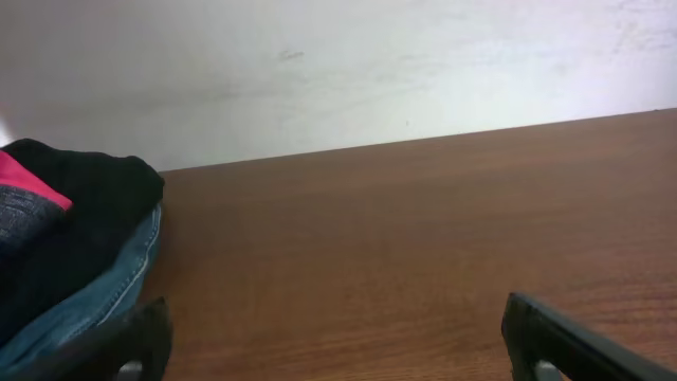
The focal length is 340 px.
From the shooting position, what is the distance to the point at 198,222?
18.05 inches

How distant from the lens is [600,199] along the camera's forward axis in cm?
40.9

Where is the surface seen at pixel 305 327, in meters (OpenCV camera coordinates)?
(-0.030, 0.118, 0.297)

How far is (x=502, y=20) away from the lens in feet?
1.74

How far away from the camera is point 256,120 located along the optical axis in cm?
59.1

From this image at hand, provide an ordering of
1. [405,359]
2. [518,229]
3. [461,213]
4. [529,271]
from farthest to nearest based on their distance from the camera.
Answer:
1. [461,213]
2. [518,229]
3. [529,271]
4. [405,359]

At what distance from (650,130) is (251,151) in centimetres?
66.5

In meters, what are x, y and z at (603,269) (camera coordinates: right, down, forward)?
(0.246, 0.073, 0.316)

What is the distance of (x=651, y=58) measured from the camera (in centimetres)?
57.1

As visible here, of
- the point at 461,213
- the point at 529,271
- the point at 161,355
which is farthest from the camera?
the point at 461,213

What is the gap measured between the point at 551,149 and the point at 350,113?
0.33 m

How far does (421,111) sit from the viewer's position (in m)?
0.60

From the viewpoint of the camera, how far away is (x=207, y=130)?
1.957 ft

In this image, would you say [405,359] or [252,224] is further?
[252,224]

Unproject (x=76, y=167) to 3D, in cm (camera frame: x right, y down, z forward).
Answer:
(-28.2, -2.5, 36.4)

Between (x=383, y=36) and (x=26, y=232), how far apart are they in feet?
1.62

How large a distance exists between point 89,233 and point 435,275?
322 millimetres

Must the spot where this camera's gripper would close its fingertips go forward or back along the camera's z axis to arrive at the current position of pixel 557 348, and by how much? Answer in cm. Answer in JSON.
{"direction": "back", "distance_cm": 2.3}

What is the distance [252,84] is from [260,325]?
1.304 feet

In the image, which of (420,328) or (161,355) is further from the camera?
(420,328)

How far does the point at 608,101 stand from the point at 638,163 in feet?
0.64

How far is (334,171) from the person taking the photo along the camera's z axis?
54.5cm

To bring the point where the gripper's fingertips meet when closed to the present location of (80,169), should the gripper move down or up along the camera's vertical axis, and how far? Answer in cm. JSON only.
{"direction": "up", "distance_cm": 5.7}

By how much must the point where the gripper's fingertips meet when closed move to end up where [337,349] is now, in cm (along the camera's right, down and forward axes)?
(0.0, 9.4, 18.0)

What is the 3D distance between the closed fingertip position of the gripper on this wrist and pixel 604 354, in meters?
0.06

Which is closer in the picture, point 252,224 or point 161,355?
point 161,355

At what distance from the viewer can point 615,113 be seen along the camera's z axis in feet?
2.03
